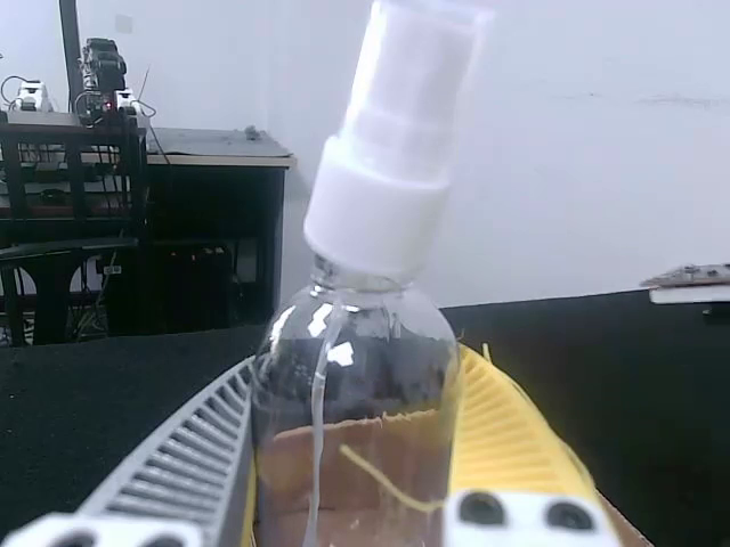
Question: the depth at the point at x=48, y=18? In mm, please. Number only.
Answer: 1623

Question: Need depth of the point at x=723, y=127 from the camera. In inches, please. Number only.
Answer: 26

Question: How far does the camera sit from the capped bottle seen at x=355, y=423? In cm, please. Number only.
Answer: 9

